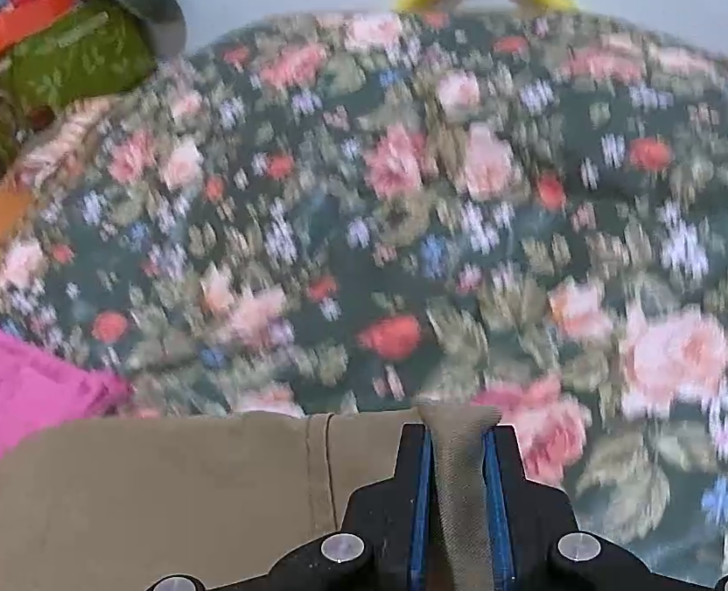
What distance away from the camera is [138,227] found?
1.396 ft

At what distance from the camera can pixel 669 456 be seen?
0.180 m

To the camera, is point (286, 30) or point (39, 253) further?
point (286, 30)

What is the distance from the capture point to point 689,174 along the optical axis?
0.240m

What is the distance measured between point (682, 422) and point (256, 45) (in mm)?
479

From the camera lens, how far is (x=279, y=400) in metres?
0.237

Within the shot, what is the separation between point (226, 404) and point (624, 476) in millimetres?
172

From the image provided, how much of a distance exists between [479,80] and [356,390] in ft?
0.788

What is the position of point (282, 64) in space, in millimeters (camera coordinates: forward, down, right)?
(449, -204, -78)

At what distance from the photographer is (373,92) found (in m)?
0.400

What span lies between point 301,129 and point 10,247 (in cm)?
30.5

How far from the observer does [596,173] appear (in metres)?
0.275

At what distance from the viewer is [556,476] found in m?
0.199

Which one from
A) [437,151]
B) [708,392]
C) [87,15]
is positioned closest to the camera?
[708,392]

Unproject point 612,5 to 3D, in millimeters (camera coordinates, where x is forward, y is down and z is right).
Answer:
(916, -610, 487)

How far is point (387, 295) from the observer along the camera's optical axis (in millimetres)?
299

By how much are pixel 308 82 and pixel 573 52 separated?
0.698 feet

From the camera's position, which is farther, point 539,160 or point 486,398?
point 539,160

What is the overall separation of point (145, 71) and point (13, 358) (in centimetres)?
134.1

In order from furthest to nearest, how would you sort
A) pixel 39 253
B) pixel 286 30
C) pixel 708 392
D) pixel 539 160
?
pixel 286 30
pixel 39 253
pixel 539 160
pixel 708 392

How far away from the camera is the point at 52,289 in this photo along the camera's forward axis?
398 millimetres

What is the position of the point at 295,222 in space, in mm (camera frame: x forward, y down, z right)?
(373, -50, -48)

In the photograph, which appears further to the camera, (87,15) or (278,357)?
(87,15)
